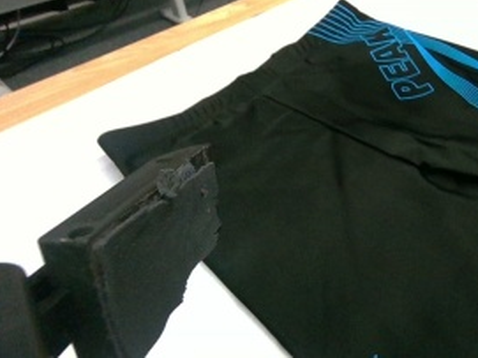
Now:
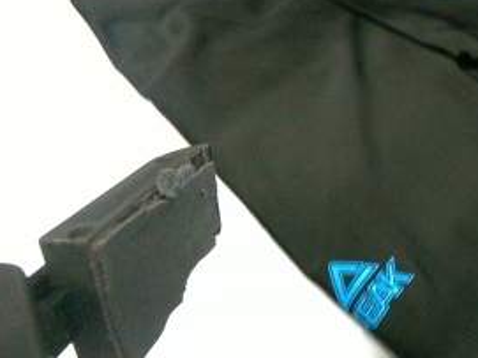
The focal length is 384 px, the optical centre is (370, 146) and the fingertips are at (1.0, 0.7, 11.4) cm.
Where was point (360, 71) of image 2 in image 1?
[341, 186]
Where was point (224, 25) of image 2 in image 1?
[226, 151]
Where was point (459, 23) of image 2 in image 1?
[419, 133]
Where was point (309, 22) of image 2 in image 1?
[295, 141]
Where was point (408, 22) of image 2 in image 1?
[377, 135]
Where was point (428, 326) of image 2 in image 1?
out of view
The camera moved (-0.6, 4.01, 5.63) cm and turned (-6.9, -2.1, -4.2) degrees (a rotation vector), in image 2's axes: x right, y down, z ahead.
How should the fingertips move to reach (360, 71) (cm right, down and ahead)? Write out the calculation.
In image 1: (341, 186)
Lens distortion: small
With the camera's turn undone = (341, 186) rotated by (6.9, 2.1, 4.2) degrees = (354, 138)
Disparity in y = 138 − 71 = 67 px
Pixels from centre = 138 − 146 = -8 px
Depth = (focal length × move down − pixels from centre × move ahead) ÷ disparity = (384 × 4.01 − (-8) × 5.63) ÷ 67 = (1539.84 − (-45.04)) ÷ 67 = 1584.88 ÷ 67 = 23.7 cm
Right of the camera = (x − centre x) × depth ÷ focal length = (360 − 370) × 23.7 ÷ 384 = -0.6 cm
Down from the camera = (y − centre y) × depth ÷ focal length = (71 − 146) × 23.7 ÷ 384 = -4.6 cm
From the fingertips = (right, down, depth) − fingertips = (-0.6, -4.6, 23.7) − (1.0, 0.7, 11.4) = (-1.6, -5.3, 12.3) cm
Would closing now pinch that exact spot? no
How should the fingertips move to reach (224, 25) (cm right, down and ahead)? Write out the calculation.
In image 1: (226, 151)
Lens distortion: small
With the camera's turn undone = (226, 151) rotated by (6.9, 2.1, 4.2) degrees = (243, 95)
Disparity in y = 95 − 25 = 70 px
Pixels from centre = 95 − 146 = -51 px
Depth = (focal length × move down − pixels from centre × move ahead) ÷ disparity = (384 × 4.01 − (-51) × 5.63) ÷ 70 = (1539.84 − (-287.13)) ÷ 70 = 1826.97 ÷ 70 = 26.1 cm
Right of the camera = (x − centre x) × depth ÷ focal length = (224 − 370) × 26.1 ÷ 384 = -9.9 cm
Down from the camera = (y − centre y) × depth ÷ focal length = (25 − 146) × 26.1 ÷ 384 = -8.2 cm
From the fingertips = (right, down, depth) − fingertips = (-9.9, -8.2, 26.1) − (1.0, 0.7, 11.4) = (-10.9, -8.9, 14.7) cm
Would closing now pinch that exact spot? no
